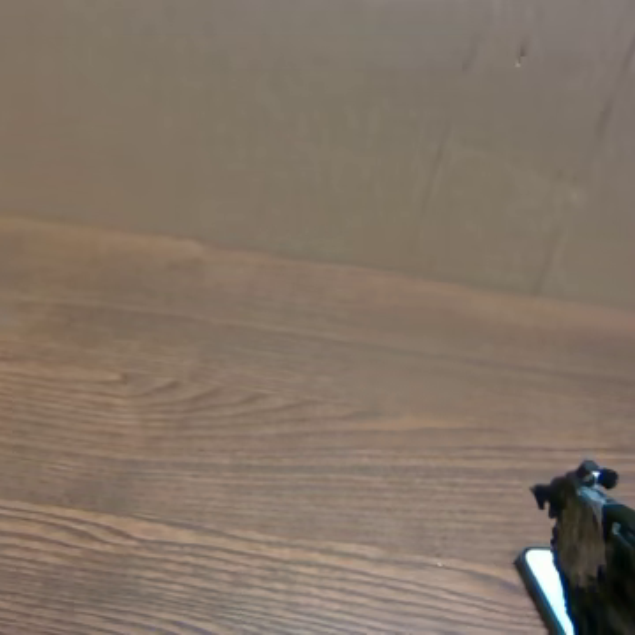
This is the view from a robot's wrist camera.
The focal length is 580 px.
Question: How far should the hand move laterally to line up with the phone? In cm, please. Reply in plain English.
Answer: Just about 15.6 centimeters to the right.

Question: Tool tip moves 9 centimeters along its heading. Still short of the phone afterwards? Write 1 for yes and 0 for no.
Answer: 1

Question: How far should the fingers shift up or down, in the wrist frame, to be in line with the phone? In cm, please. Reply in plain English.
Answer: It's 17.8 centimeters down.

